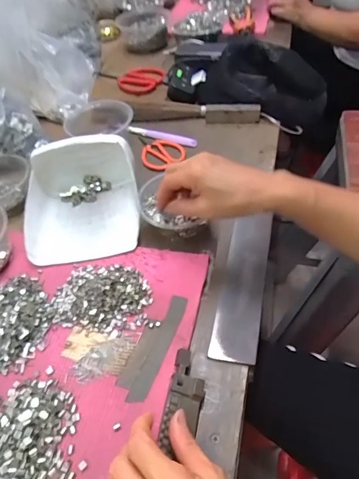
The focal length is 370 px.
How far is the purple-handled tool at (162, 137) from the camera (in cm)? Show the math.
Opposite edges: (128, 128), (197, 144)
Real size across the view ≈ 12.7 cm
Size in the image = √((197 - 128)² + (144 - 128)²) = 71 px
Depth = focal length × real size / size in the image = 370 × 12.7 / 71 = 66.2 cm
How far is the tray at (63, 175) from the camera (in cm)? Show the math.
Opposite edges: (81, 136), (81, 261)
Real size across the view ≈ 17.4 cm
Size in the image = 261 - 136 = 125 px
Depth = focal length × real size / size in the image = 370 × 17.4 / 125 = 51.5 cm
